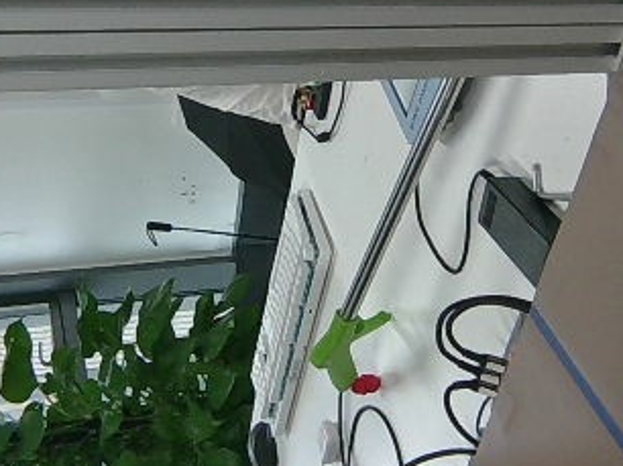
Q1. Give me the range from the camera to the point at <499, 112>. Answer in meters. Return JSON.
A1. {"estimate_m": 0.839}

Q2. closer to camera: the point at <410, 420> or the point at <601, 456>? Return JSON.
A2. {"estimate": "point at <601, 456>"}

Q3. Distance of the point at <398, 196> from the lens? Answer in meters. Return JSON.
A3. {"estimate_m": 0.903}

